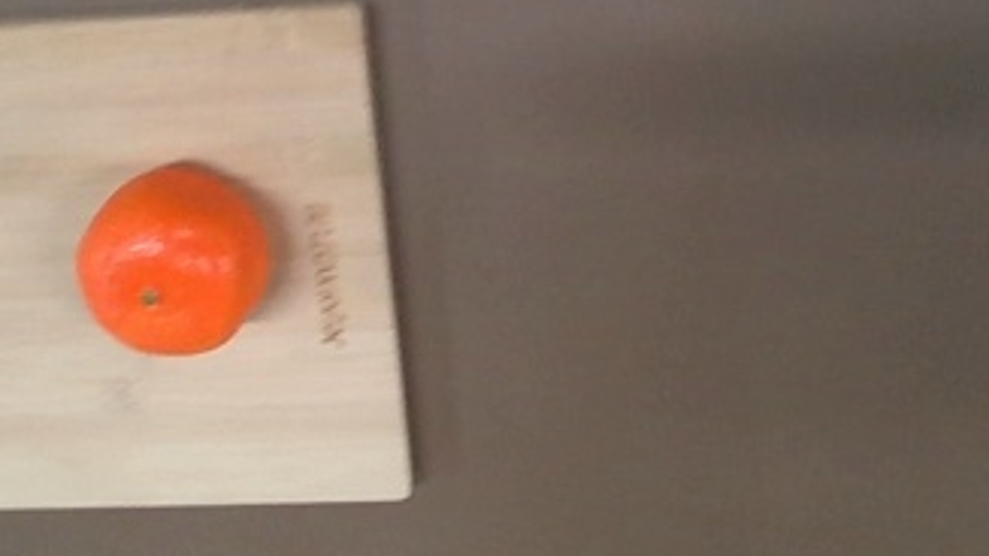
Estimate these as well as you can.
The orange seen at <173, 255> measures 0.07 meters across.
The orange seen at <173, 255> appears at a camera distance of 0.45 meters.
